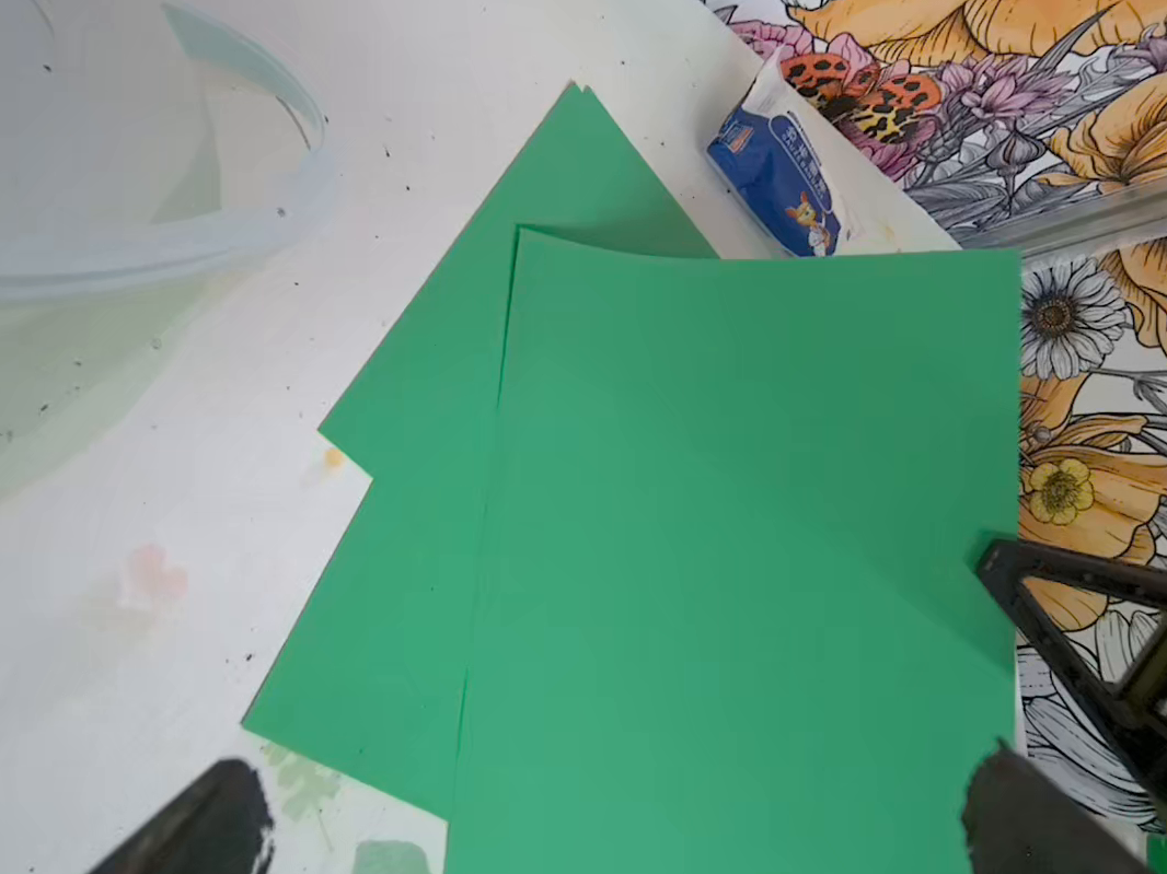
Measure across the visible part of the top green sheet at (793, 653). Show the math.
Real size: about 19.5 cm
Endpoints: (472, 647), (1013, 658)
Size in pixels = sqrt((1013 - 472)^2 + (658 - 647)^2) = 541 px
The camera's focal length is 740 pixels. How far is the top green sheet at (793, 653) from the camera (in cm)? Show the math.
Distance = focal length * real size / size in pixels = 740 * 19.5 / 541 = 26.7 cm
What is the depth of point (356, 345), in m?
0.256
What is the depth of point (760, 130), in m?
0.434
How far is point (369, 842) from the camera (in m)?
0.230
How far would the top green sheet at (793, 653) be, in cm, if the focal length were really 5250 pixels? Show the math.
Distance = focal length * real size / size in pixels = 5250 * 19.5 / 541 = 189.2 cm
